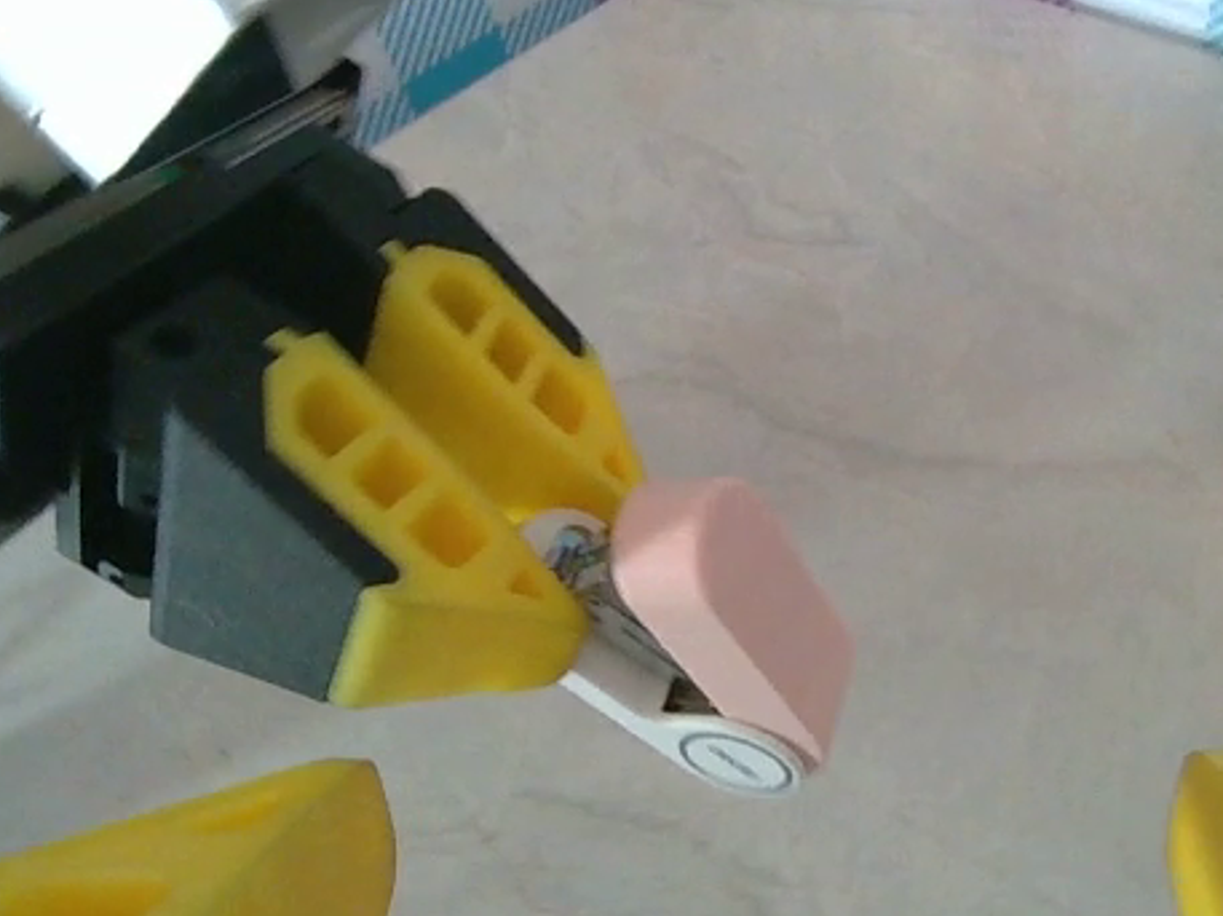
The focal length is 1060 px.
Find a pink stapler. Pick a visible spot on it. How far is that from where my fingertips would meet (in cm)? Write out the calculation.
Where the fingertips would meet: at (775, 813), depth ≈ 9.3 cm
Pink stapler: at (721, 654), depth ≈ 16.0 cm
Ahead = object depth - fingertip depth = 16.0 - 9.3 = 6.7 cm
Right of the fingertips ≈ -0.7 cm
Down from the fingertips ≈ 0.1 cm
Distance = sqrt(ahead^2 + right^2 + down^2) = sqrt(6.7^2 + (-0.7)^2 + 0.1^2) = 6.7 cm
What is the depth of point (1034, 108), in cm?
59.1
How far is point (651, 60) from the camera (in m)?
0.691
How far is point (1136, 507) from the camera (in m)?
0.416
